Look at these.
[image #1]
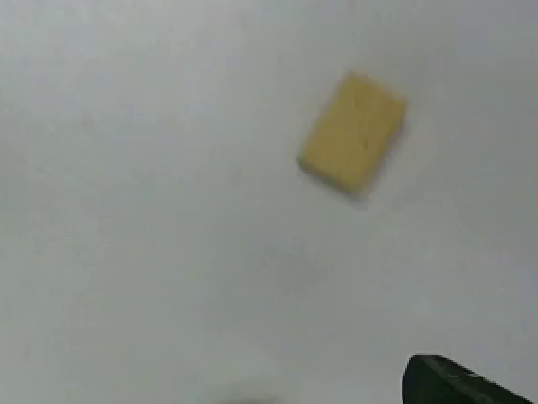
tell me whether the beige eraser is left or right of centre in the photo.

right

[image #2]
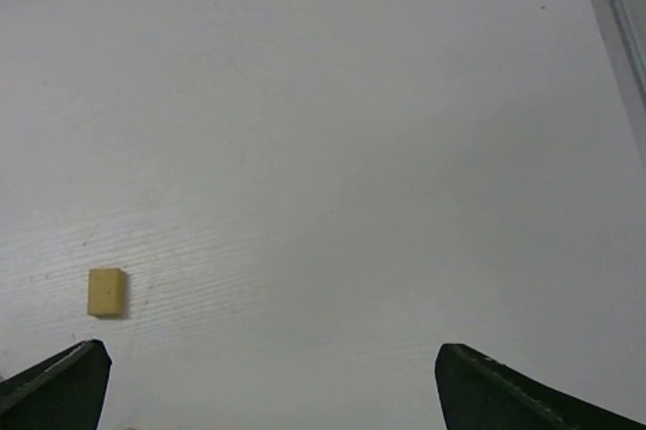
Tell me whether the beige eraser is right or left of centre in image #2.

left

